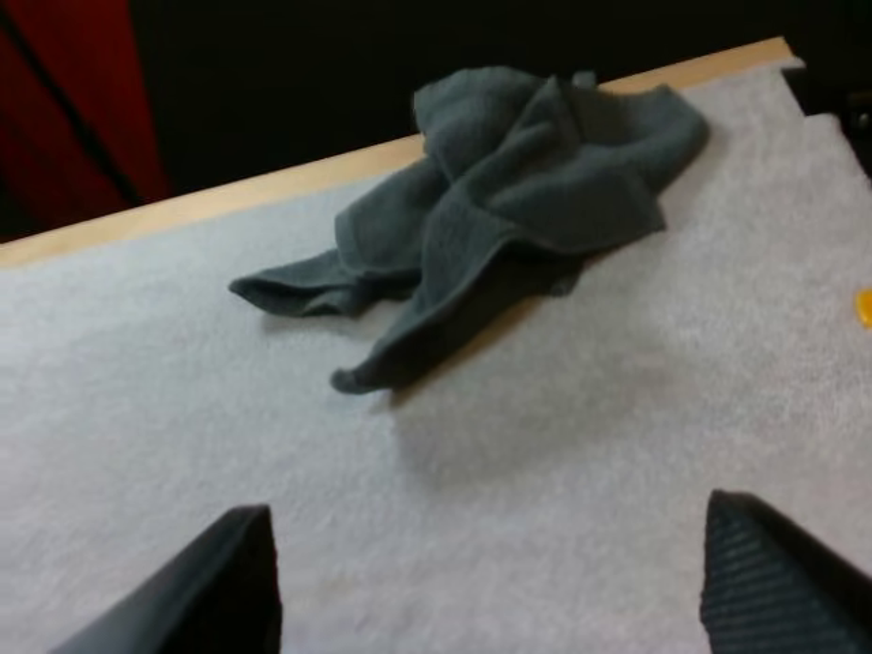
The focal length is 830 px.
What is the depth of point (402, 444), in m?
0.447
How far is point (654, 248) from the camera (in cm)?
48.0
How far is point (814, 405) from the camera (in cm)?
38.7
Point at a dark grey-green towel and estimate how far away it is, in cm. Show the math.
Position in the image: (542, 173)
Edge pixels: (305, 315), (638, 94)
Apparent span = √((638 - 305)² + (315 - 94)²) = 400 px
Real span ≈ 25.5 cm
Depth = focal length × real span / apparent span = 830 × 25.5 / 400 = 52.9 cm
